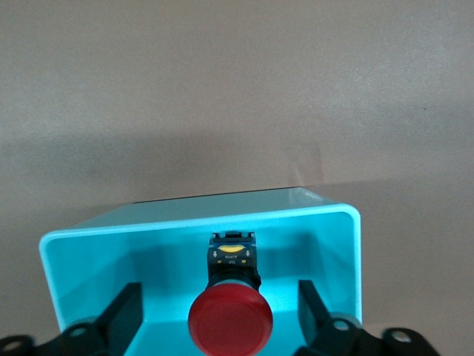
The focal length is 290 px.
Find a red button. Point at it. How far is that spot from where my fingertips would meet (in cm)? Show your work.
Where the fingertips would meet: at (221, 289), depth ≈ 16.4 cm
Red button: at (231, 319), depth ≈ 12.3 cm
Forward = object depth - fingertip depth = 12.3 - 16.4 = -4.1 cm
Right of the fingertips ≈ 0.7 cm
Down from the fingertips ≈ -0.3 cm
Distance = √(forward² + right² + down²) = √((-4.1)² + 0.7² + (-0.3)²) = 4.2 cm
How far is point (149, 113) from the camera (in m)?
0.185
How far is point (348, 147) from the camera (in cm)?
19.0
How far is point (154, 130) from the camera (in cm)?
18.7
